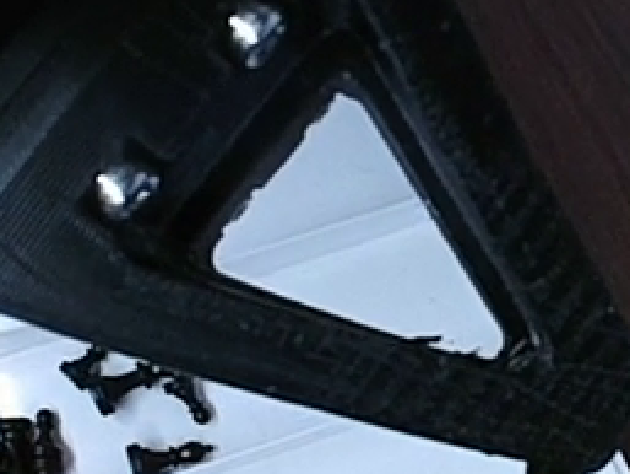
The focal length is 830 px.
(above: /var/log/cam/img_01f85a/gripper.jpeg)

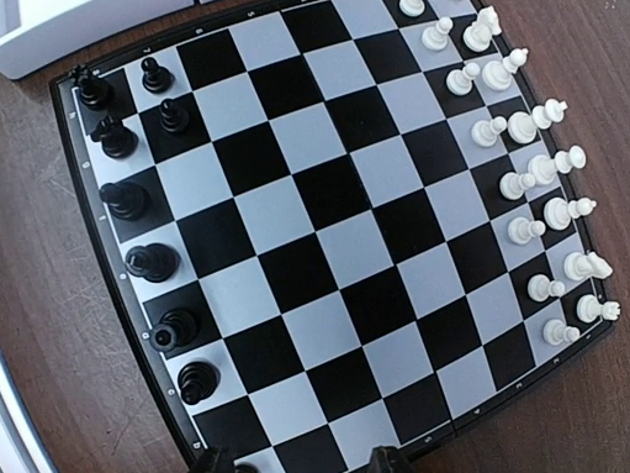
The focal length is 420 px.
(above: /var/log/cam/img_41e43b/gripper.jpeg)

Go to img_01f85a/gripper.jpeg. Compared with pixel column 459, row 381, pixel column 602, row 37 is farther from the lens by 13.2 inches.
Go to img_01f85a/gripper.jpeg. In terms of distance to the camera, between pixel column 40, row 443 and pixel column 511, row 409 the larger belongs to pixel column 40, row 443.
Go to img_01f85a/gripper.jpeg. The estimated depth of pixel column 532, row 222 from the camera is 3.7 inches.
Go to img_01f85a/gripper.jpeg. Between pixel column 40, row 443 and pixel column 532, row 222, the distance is 12.5 inches.
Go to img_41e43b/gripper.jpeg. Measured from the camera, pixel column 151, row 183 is 7.9 inches away.
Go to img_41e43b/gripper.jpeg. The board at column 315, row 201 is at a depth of 8.3 inches.
